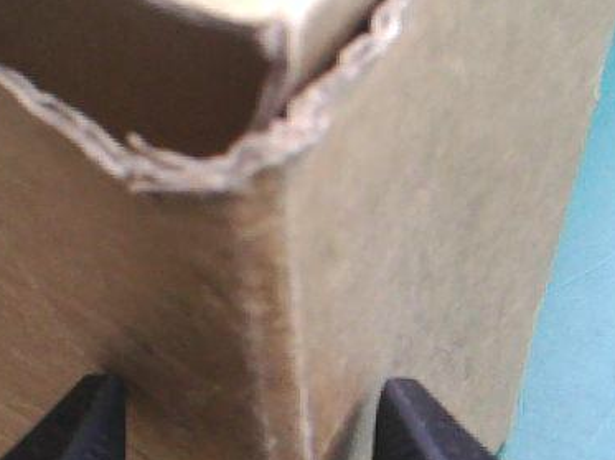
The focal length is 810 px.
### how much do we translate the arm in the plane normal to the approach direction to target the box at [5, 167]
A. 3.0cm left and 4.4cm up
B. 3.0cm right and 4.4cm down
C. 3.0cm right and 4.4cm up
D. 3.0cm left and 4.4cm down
A. 3.0cm left and 4.4cm up

